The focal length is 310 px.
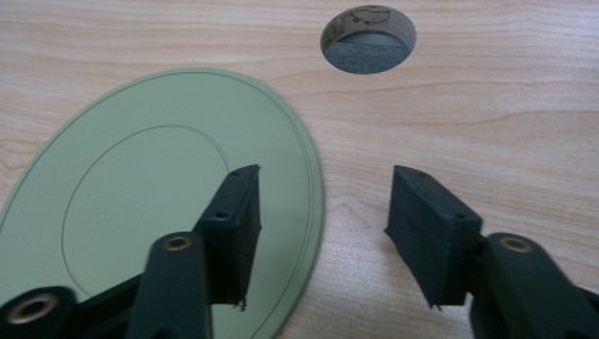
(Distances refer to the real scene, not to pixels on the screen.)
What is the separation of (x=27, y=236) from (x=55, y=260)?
2.4cm

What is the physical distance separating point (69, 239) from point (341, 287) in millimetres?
128

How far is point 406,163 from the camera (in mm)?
132

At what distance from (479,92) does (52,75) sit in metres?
0.249

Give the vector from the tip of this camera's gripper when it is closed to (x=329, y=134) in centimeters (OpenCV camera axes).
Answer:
(0.6, -2.3, 3.1)

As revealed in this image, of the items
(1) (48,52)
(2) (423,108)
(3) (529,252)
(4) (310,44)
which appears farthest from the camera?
(1) (48,52)

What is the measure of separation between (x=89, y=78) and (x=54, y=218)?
0.090m

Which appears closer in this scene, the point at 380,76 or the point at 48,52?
the point at 380,76

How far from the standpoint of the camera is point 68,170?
16.2 cm

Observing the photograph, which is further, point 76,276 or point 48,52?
point 48,52

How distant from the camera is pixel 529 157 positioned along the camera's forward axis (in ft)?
0.405

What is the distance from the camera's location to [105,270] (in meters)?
0.135

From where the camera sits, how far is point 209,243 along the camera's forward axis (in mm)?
71

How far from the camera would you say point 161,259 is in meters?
0.062

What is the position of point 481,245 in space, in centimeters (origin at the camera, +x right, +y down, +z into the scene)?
(4.1, 1.7, 6.9)

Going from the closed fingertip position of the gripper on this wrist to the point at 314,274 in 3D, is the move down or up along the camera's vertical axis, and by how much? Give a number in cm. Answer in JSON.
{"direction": "down", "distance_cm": 3.5}

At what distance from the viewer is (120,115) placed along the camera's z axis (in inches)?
6.72

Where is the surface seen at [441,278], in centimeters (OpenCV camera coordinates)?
(3.4, 2.6, 7.2)

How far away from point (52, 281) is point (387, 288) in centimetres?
14.6

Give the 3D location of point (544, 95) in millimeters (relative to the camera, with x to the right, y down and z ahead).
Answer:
(107, -32, 133)

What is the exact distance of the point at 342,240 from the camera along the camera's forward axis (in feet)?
0.404

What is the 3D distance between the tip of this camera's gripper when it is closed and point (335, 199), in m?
0.020

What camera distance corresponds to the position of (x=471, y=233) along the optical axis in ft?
0.224

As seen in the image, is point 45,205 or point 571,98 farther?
point 45,205

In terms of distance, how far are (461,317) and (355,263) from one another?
3.9 centimetres

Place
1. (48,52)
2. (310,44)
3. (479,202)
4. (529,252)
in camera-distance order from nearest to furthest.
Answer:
(529,252) → (479,202) → (310,44) → (48,52)

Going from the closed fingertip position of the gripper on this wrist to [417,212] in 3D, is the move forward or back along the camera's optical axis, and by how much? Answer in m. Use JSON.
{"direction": "back", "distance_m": 0.031}
